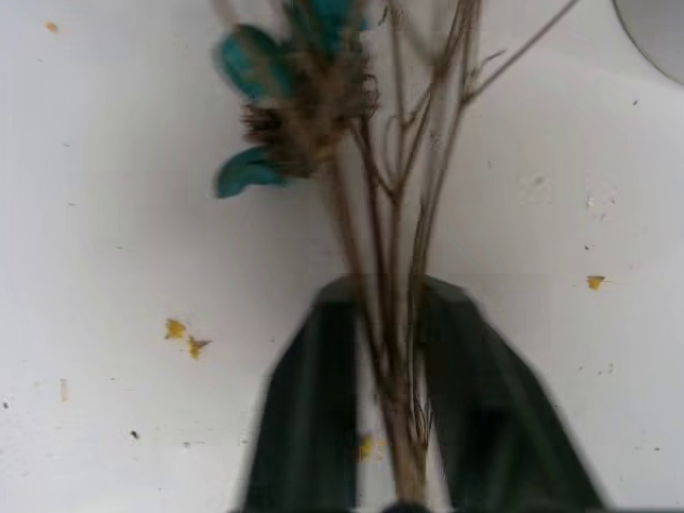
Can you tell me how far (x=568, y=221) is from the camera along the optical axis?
120mm

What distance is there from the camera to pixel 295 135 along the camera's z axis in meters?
0.089

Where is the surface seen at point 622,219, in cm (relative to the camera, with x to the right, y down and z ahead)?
(8.3, -1.1, 12.3)

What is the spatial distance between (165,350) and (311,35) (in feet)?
0.282

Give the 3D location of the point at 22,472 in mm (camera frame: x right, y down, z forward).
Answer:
(-87, 59, 113)

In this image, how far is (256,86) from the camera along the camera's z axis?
9.0cm

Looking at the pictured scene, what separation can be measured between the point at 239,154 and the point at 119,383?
7.0cm

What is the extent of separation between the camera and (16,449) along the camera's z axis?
0.113 metres

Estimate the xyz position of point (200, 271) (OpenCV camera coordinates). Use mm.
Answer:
(-37, 4, 109)

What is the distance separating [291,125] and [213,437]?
8.5 cm

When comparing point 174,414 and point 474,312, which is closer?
point 474,312

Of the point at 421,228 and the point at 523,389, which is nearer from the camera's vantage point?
the point at 523,389

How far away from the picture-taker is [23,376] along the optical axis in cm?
11.2

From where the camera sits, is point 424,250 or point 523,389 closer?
point 523,389

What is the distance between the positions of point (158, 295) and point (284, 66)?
0.216 ft

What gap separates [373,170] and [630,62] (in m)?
0.084

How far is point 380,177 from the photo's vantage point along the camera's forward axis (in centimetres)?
9.8

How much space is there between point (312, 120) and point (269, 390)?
5.4 centimetres

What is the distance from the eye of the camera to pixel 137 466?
11.6cm

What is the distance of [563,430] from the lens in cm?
6.8

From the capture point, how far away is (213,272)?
109 mm
